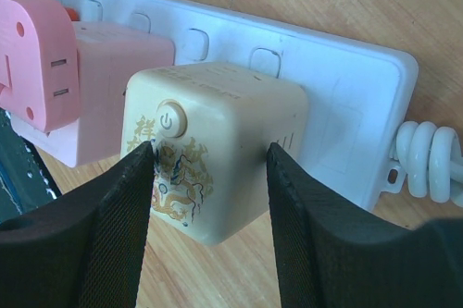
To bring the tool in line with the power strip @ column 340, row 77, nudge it right.
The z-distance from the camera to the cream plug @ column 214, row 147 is 13.1 cm.
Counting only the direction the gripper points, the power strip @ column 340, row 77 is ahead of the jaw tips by 3.1 cm.
